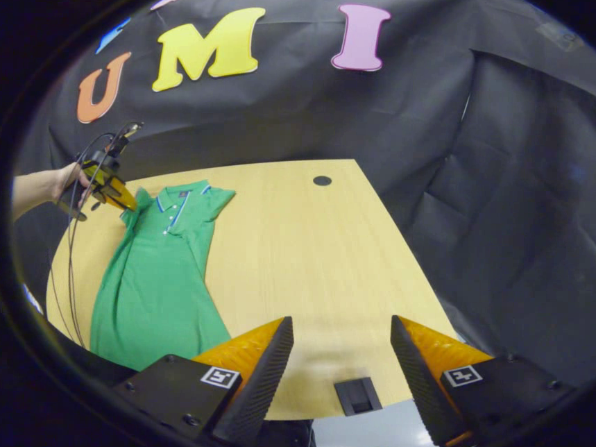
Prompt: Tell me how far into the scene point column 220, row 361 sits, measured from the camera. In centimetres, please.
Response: 8.6

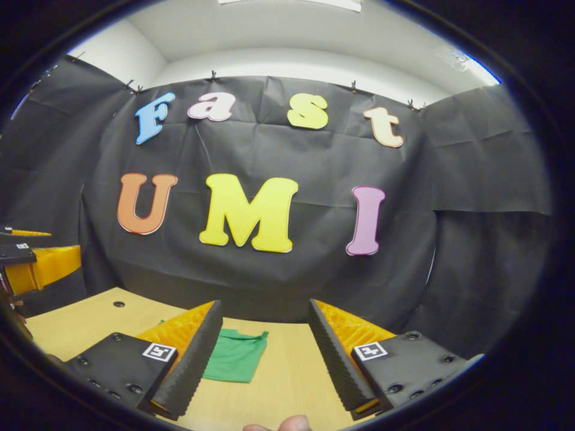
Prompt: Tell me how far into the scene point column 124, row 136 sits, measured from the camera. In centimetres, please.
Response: 67.8

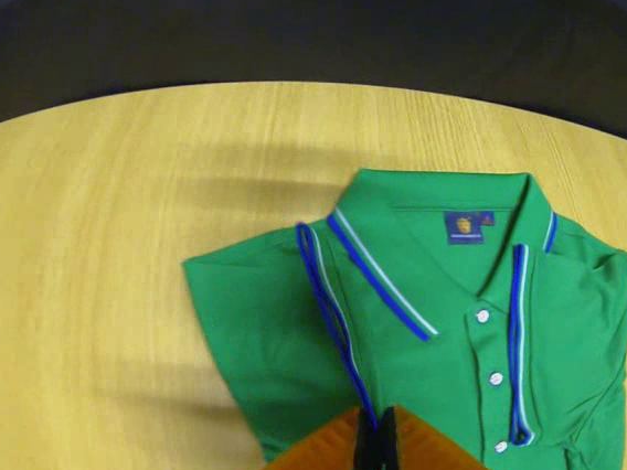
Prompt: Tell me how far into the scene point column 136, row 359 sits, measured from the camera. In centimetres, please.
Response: 17.7

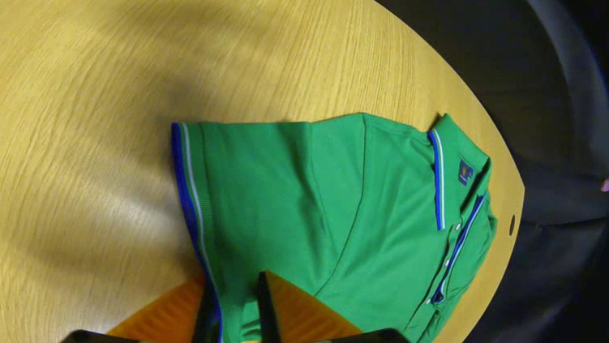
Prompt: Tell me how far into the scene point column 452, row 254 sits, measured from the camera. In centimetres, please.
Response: 24.2

